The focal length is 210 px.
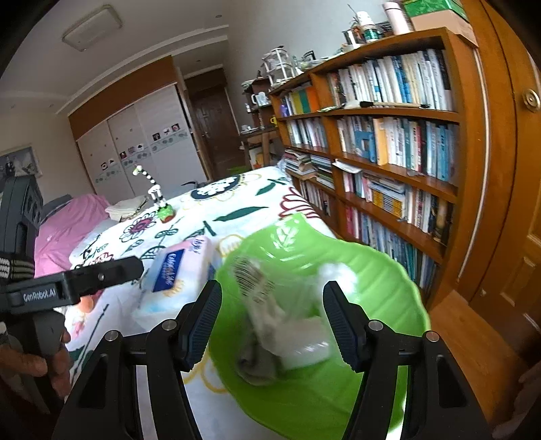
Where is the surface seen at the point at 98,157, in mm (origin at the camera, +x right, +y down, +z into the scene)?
(-3233, -1357, 2739)

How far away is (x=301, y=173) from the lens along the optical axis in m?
1.544

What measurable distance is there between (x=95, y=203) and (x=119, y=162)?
1.547 metres

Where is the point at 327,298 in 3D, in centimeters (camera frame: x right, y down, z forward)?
(3.0, 3.7, 10.5)

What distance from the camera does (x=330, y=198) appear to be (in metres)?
1.406

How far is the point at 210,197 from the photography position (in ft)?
1.751

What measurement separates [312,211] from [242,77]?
358.1 centimetres

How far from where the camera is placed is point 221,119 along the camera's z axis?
4801mm

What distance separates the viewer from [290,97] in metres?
1.432

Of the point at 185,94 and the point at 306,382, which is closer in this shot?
the point at 306,382

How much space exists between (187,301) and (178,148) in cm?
372.2

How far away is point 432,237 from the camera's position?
0.667 m

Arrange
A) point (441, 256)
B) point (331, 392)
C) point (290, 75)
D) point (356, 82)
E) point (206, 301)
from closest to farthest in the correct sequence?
point (206, 301)
point (331, 392)
point (441, 256)
point (356, 82)
point (290, 75)

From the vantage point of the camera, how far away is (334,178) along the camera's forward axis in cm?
118.4

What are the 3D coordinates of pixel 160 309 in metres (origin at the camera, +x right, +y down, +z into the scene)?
(-0.111, 0.081, 0.177)

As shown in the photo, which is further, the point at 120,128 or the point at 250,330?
the point at 120,128

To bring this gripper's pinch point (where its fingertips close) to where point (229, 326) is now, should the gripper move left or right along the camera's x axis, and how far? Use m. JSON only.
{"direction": "left", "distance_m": 0.038}

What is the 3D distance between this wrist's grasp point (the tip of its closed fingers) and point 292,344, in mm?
46

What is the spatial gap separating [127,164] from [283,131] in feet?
10.023

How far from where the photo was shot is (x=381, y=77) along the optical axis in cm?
56.9

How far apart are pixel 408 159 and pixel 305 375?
33.09 inches

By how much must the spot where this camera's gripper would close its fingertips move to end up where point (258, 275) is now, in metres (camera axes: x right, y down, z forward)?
(-0.011, 0.001, 0.039)

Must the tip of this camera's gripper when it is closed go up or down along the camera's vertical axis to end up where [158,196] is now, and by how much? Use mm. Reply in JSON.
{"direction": "up", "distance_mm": 119}

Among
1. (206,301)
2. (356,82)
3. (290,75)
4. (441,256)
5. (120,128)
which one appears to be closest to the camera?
(206,301)

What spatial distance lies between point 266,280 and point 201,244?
5.06 inches

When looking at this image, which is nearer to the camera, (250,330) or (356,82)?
(250,330)

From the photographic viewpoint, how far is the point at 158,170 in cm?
324.6
